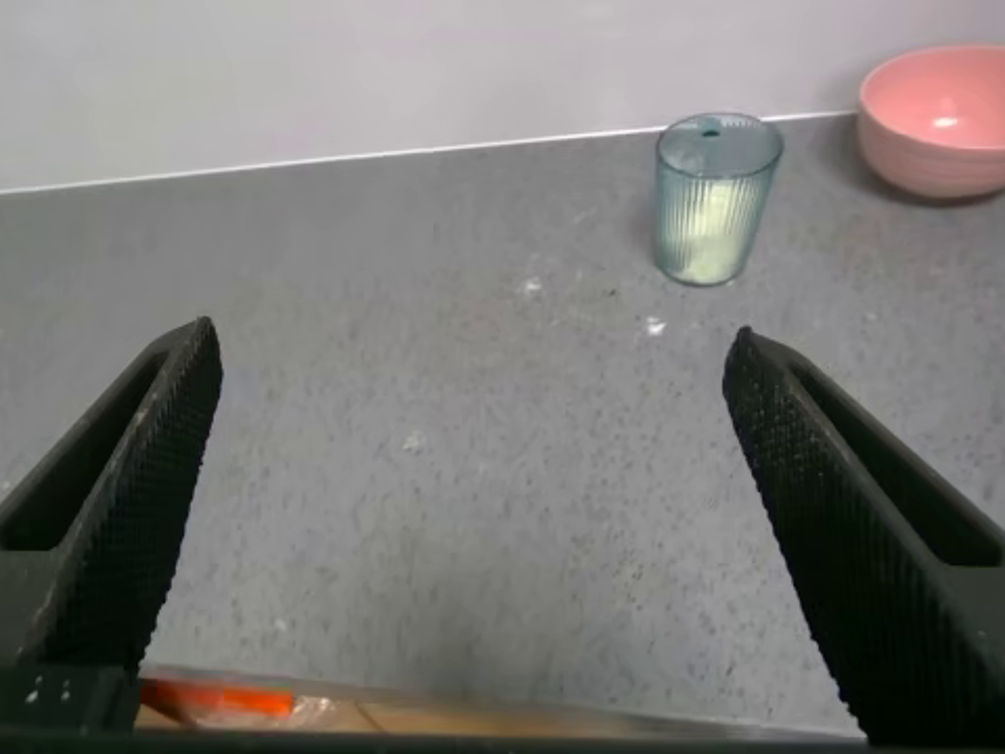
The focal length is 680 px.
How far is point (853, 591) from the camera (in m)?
0.084
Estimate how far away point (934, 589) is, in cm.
7.1
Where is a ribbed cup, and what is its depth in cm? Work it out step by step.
Position in the image: (721, 149)
Endpoints: (719, 114), (719, 283)
Span in pixels = 283 - 114 = 169 px
True span ≈ 12.8 cm
Distance from the camera = focal length · true span / span in pixels = 680 · 12.8 / 169 = 51.5 cm
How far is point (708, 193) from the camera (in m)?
0.474
